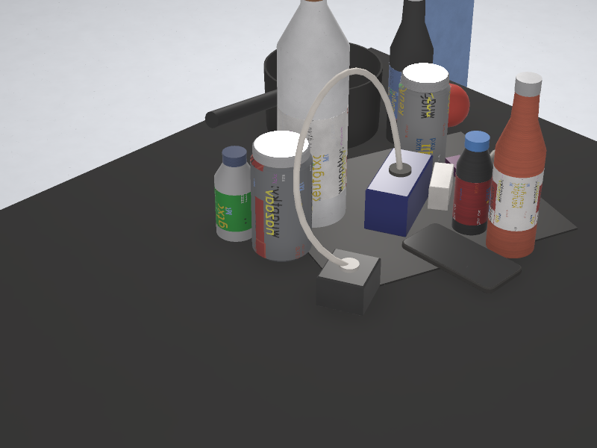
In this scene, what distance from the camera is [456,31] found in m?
3.467

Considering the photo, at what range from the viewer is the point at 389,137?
1.744 m

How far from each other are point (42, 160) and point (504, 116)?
183.4 cm

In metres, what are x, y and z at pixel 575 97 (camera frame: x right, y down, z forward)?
(0.829, -0.378, 3.666)

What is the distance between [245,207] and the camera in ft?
4.971

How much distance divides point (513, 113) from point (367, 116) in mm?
345

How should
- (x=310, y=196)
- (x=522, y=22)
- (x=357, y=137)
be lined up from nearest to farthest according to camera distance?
(x=310, y=196)
(x=357, y=137)
(x=522, y=22)

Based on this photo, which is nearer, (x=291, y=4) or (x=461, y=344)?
(x=461, y=344)

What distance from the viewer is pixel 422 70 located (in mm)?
1607

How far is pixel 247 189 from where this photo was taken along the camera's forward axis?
1.504 m

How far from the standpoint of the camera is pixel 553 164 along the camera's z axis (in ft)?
5.579

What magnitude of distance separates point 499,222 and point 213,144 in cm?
46.3

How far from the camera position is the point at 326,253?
54.94 inches

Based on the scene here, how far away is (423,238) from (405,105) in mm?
190

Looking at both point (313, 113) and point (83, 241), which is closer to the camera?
point (313, 113)

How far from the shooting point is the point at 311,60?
1435 mm

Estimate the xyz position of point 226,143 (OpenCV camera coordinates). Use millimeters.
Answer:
(-103, -114, 1749)
